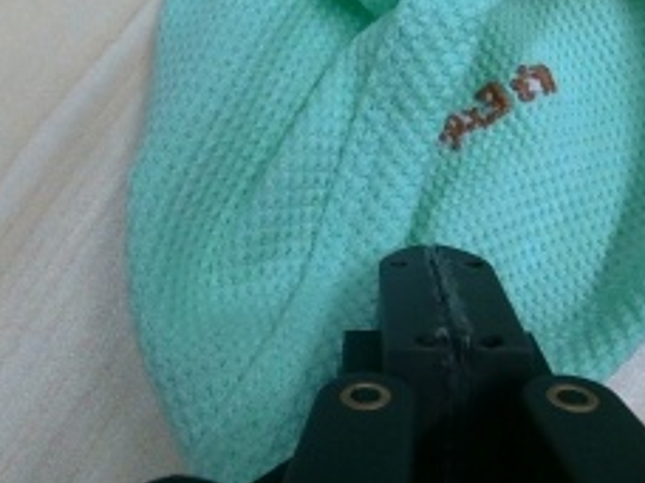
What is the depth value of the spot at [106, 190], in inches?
4.7

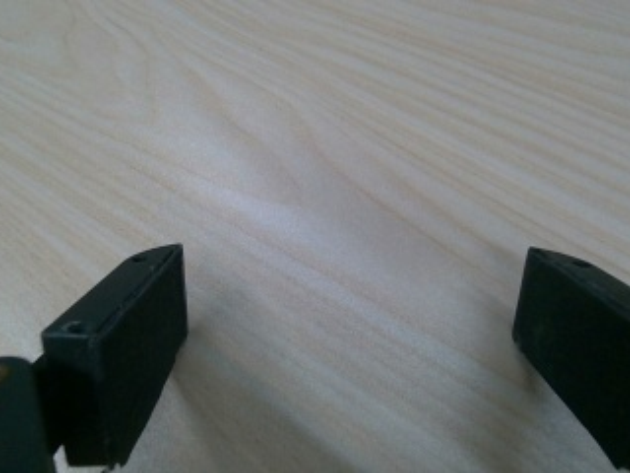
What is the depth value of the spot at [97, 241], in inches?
4.5

